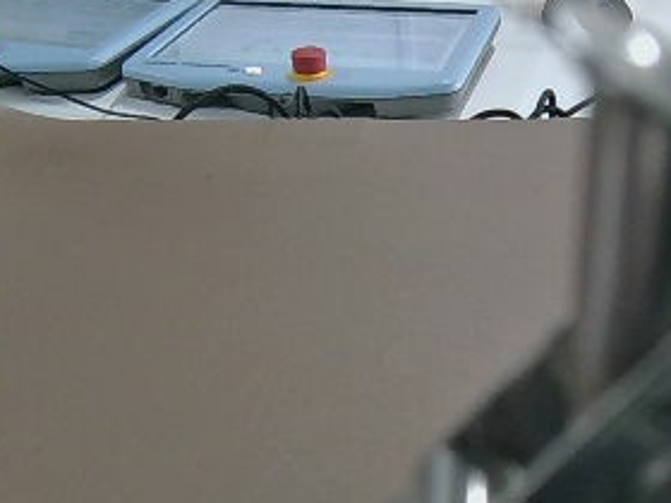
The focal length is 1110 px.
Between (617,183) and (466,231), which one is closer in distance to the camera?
(617,183)

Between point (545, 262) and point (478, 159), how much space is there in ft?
0.390

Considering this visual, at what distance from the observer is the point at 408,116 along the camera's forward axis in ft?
3.005

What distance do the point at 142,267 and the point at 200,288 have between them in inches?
1.44

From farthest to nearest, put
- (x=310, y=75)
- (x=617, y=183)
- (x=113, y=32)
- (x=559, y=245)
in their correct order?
(x=113, y=32), (x=310, y=75), (x=559, y=245), (x=617, y=183)

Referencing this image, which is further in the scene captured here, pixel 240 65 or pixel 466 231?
pixel 240 65

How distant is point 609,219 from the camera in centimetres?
13.2

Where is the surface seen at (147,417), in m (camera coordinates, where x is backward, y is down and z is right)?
(-0.427, 0.063, -0.071)

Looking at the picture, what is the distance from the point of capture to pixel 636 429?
5.18 inches

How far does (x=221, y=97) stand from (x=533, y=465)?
82.5 centimetres

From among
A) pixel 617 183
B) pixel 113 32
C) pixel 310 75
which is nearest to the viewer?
pixel 617 183

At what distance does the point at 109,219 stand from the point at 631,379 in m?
0.468

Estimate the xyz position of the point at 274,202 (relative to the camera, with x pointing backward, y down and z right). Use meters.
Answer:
(-0.581, -0.025, -0.031)

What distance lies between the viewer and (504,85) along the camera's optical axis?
97.4cm

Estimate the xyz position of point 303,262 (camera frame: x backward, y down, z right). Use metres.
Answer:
(-0.526, 0.005, -0.015)

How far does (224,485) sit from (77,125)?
0.349 meters

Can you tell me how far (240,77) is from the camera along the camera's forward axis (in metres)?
0.947

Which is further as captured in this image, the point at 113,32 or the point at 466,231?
the point at 113,32

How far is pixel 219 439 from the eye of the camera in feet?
1.350

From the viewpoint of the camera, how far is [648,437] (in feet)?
0.431

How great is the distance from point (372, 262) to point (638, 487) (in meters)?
0.389

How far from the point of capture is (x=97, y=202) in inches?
23.31

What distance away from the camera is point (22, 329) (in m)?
0.489
